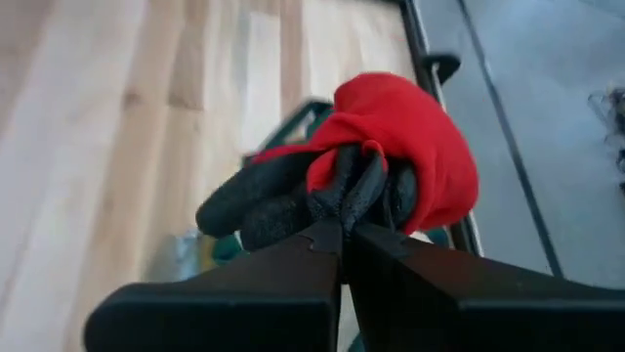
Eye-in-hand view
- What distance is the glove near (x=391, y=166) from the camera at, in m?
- It's 0.122 m away.
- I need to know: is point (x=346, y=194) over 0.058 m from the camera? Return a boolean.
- true
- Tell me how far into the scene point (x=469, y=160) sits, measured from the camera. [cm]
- Around 14.5 cm.
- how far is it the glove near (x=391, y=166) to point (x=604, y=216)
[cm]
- Roughly 279.6 cm in a straight line.
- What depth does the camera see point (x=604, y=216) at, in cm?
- It's roughly 212.1 cm from the lens.
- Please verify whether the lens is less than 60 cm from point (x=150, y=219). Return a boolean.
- true
